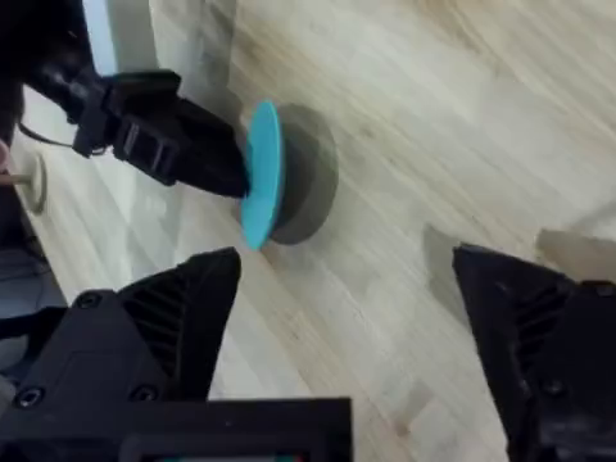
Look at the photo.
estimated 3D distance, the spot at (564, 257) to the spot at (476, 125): 0.090 m
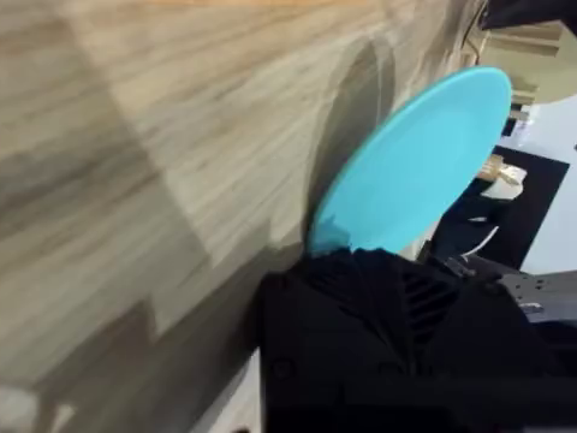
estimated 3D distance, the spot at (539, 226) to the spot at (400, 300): 2.328 m
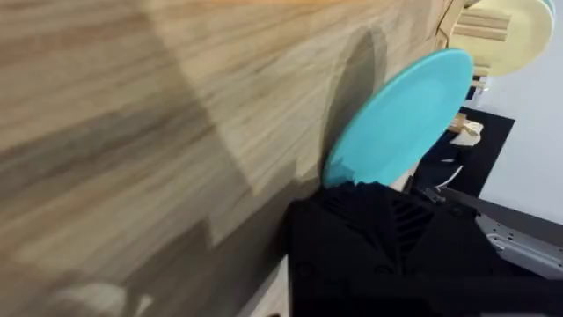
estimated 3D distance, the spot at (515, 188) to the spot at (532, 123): 0.482 m
